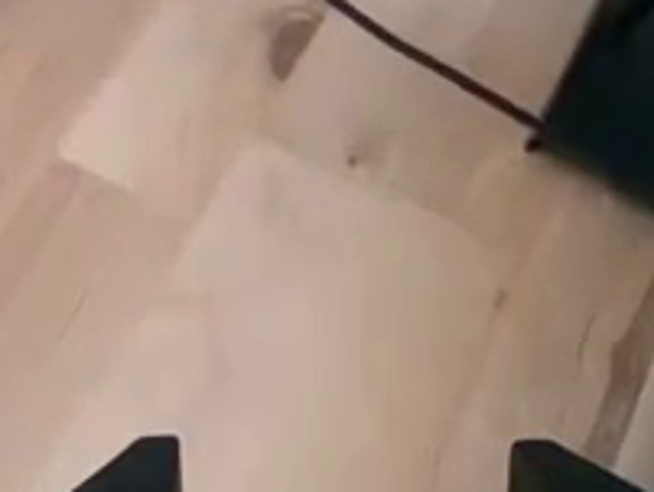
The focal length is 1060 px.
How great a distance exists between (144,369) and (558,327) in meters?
0.118

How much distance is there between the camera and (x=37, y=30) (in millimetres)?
306

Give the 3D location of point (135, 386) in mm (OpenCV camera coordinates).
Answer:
(-50, 36, 268)

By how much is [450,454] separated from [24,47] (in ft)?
0.545

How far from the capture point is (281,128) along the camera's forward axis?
31.1 cm

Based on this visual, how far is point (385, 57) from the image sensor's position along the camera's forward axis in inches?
13.04

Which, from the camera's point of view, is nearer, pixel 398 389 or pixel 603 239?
pixel 398 389

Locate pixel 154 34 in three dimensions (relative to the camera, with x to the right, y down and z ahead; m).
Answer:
(-0.052, -0.063, 0.315)

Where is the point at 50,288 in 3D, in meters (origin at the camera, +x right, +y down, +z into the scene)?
(-0.073, 0.011, 0.274)

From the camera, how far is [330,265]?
29.6cm

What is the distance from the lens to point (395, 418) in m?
0.281

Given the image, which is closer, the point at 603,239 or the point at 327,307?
the point at 327,307

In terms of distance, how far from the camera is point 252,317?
0.284 meters

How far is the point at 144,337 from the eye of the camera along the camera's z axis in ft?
0.900

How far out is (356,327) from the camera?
290 millimetres

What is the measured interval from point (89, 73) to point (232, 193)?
55mm

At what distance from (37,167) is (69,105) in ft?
0.073

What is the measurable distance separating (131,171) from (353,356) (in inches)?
3.16

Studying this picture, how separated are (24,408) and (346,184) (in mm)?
112

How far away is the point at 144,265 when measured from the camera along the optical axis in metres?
0.283
